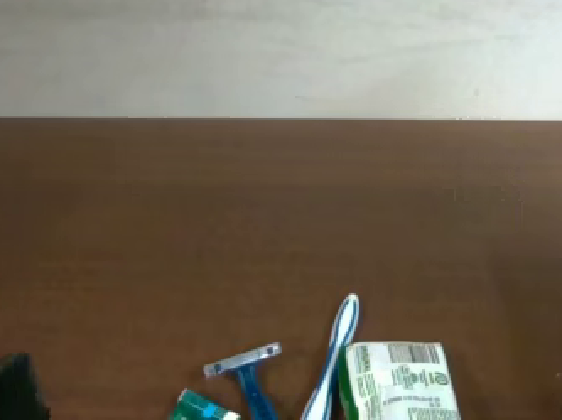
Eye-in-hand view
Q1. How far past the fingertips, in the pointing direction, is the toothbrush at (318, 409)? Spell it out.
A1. Thirteen centimetres.

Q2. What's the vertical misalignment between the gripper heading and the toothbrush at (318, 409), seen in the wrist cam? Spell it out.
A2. Fifteen centimetres down.

